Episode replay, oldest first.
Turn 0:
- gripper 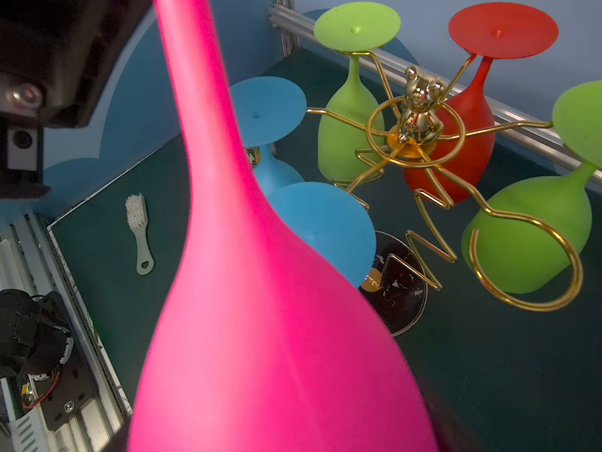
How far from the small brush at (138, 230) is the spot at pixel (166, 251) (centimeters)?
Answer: Around 7.6 centimetres.
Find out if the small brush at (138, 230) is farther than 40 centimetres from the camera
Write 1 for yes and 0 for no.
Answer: 1
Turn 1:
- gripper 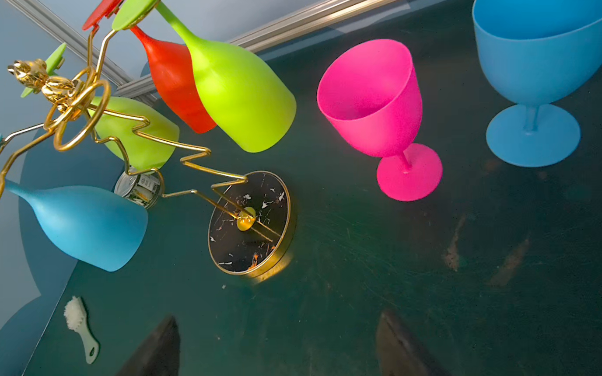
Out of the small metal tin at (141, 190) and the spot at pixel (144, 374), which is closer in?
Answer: The spot at pixel (144, 374).
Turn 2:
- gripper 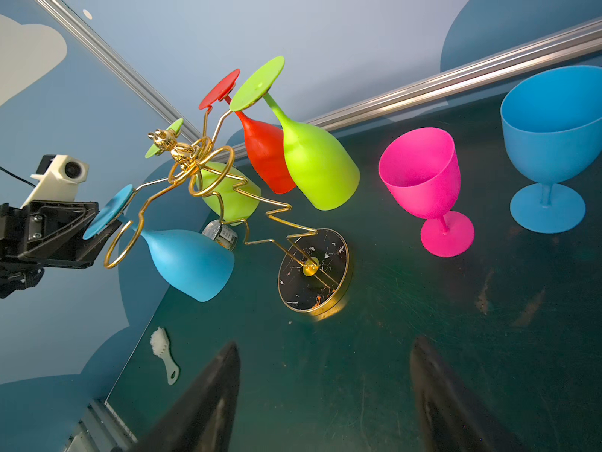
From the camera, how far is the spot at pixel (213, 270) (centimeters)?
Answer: Around 38.3 centimetres.
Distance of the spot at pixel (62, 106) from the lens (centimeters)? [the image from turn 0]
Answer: Around 9.0 centimetres.
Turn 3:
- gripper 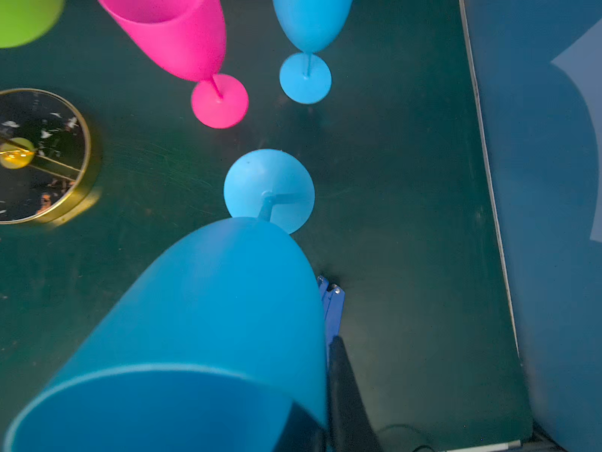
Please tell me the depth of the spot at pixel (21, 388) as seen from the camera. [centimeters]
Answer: Around 31.5 centimetres.
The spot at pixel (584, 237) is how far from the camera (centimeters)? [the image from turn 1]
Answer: Around 28.2 centimetres.
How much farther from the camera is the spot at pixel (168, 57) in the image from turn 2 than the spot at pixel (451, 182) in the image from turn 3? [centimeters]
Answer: 32.4 centimetres.
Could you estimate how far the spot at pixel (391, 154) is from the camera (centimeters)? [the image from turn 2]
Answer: Around 30.5 centimetres.
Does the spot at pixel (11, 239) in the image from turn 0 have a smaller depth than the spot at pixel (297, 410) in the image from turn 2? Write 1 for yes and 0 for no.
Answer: 0
